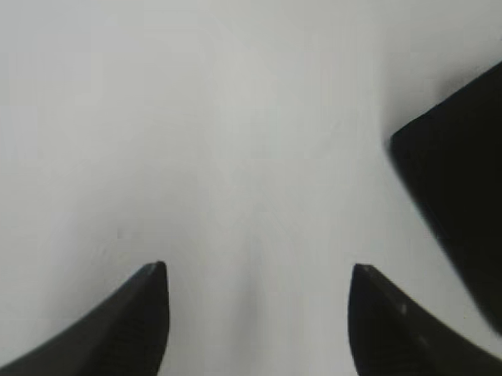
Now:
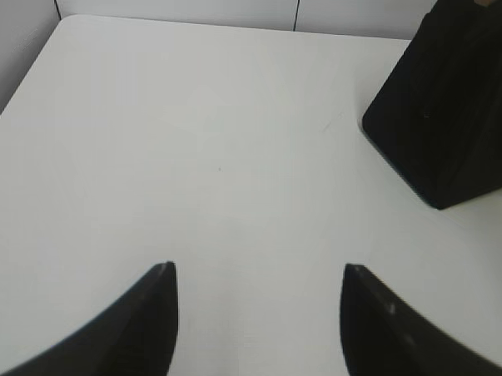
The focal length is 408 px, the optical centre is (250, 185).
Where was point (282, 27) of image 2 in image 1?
out of view
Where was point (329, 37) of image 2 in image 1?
out of view
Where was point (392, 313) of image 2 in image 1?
on the gripper
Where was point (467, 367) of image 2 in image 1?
on the gripper
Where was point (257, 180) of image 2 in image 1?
hidden
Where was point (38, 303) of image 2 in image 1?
out of view
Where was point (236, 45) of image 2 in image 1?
out of view
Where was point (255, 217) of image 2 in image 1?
out of view
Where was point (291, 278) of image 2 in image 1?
out of view
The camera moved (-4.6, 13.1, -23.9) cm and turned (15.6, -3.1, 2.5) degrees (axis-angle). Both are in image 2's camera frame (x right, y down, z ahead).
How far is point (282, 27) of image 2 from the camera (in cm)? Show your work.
Same point in image 1: out of view, so can't triangulate
Estimated depth ≈ 70.3 cm
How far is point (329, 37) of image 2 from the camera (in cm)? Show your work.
Same point in image 1: out of view, so can't triangulate
Estimated depth ≈ 68.4 cm
